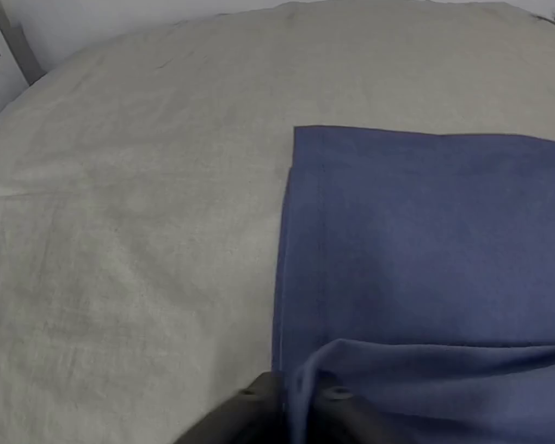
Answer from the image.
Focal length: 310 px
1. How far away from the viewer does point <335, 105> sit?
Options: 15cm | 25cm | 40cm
25cm
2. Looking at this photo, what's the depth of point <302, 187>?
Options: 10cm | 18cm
18cm
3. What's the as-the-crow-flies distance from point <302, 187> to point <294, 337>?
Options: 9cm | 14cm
9cm
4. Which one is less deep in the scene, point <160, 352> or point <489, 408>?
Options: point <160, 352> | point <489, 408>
point <489, 408>
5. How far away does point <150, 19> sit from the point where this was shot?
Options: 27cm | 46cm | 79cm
79cm
